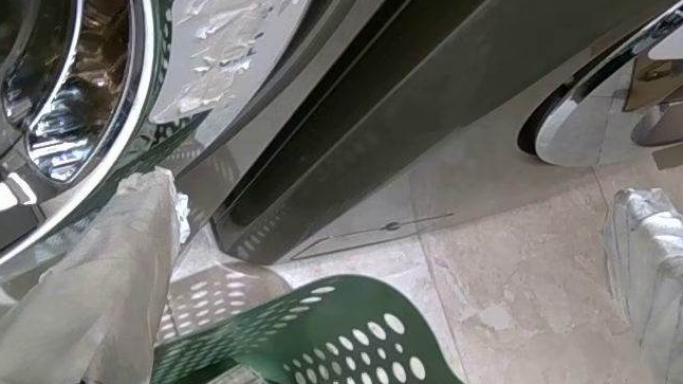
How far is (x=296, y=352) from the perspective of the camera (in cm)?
62.0

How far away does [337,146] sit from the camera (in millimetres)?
445

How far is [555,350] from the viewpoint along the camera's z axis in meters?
0.982

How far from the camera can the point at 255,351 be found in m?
0.657

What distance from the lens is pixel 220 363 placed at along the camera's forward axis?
71.1cm

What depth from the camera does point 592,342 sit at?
1.015 m

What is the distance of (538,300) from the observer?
100.0 cm

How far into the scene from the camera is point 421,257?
94.3 cm

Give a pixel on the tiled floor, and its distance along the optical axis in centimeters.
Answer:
(534, 287), 100.6 centimeters

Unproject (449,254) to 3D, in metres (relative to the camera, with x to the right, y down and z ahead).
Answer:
(0.151, 0.088, 0.963)
